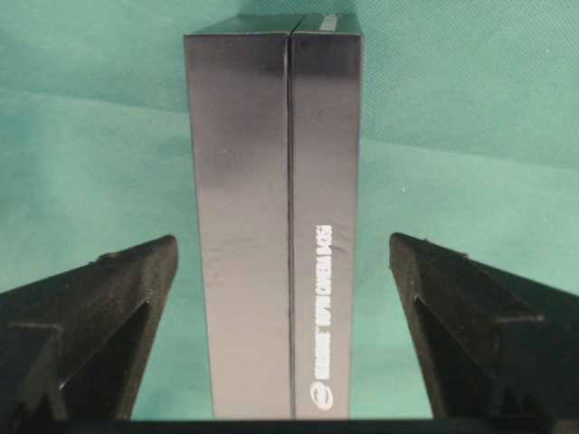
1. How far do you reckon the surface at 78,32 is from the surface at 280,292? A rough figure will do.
~15 centimeters
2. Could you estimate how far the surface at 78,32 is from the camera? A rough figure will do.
~26 centimeters
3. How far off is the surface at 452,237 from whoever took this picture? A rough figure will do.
~29 centimeters
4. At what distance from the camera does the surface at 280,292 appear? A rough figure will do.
~20 centimeters
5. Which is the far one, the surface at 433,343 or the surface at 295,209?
The surface at 295,209
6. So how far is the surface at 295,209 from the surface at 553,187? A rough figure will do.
~15 centimeters
